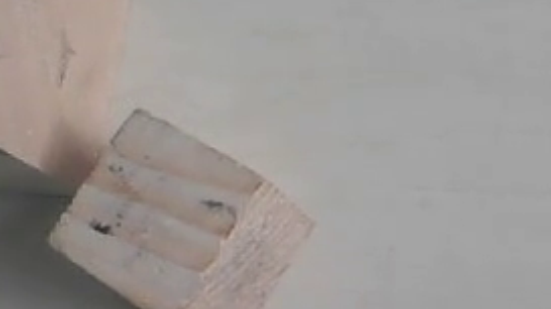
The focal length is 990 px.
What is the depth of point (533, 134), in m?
0.317
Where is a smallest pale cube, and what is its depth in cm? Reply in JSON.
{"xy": [176, 225], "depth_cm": 28.5}
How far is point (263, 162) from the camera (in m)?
0.339
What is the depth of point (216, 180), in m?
0.285
